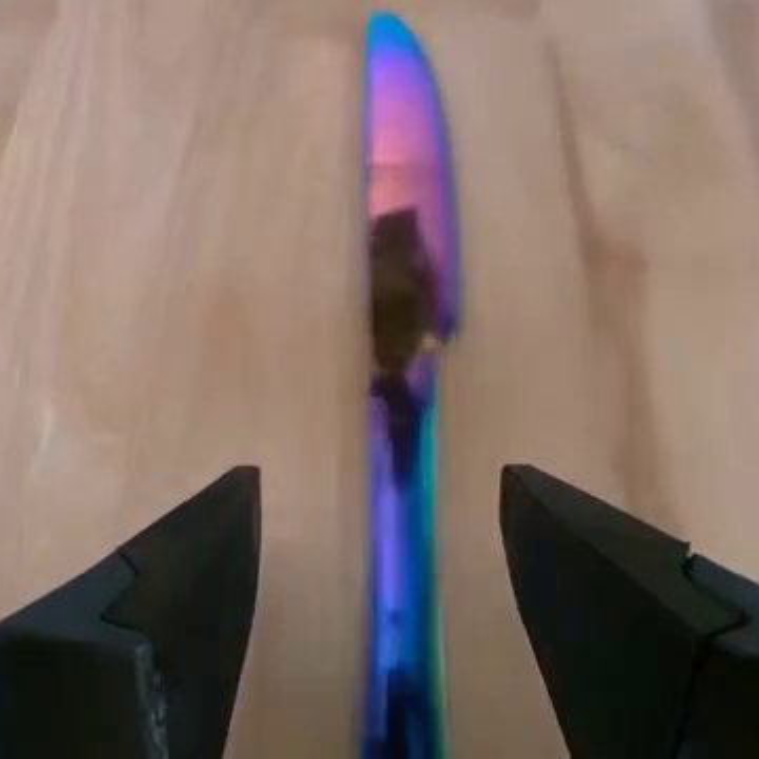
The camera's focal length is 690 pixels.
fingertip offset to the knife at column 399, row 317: Right by 0 in, then up by 1 in, then forward by 2 in.
